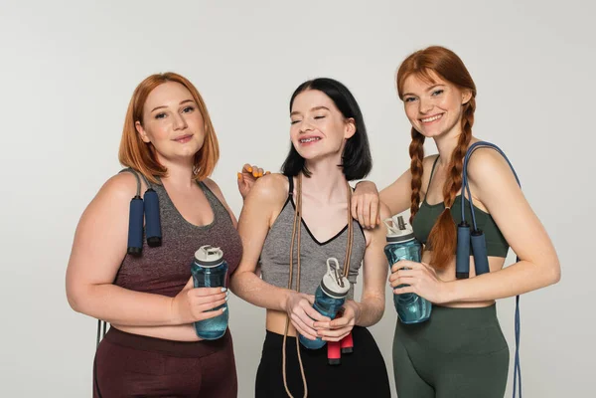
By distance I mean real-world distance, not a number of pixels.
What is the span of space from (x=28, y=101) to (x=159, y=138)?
233 cm

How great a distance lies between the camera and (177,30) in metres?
4.64

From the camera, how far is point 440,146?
2.75 meters

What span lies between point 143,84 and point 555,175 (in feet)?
11.0

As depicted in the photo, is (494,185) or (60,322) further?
(60,322)

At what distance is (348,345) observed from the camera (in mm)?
2539

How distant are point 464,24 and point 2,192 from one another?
3.31 meters

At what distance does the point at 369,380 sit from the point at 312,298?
16.4 inches

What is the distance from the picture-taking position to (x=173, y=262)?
7.98 ft

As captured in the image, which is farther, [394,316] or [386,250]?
[394,316]

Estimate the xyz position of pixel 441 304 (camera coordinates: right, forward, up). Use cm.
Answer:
(53, 257, -39)

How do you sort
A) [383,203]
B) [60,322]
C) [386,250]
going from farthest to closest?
1. [60,322]
2. [383,203]
3. [386,250]

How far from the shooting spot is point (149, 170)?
253cm

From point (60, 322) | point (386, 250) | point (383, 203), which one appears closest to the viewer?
point (386, 250)

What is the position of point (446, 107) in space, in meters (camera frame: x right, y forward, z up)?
(0.57, 2.63, 0.35)

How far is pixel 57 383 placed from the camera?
440 centimetres

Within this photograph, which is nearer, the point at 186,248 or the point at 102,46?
the point at 186,248

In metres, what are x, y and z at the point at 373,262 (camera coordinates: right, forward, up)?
(0.30, 2.74, -0.25)

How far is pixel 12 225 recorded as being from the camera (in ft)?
14.6

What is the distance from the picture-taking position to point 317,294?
2291mm

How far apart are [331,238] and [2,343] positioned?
2.76 meters

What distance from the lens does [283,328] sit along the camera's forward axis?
8.58 ft

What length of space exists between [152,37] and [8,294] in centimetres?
193
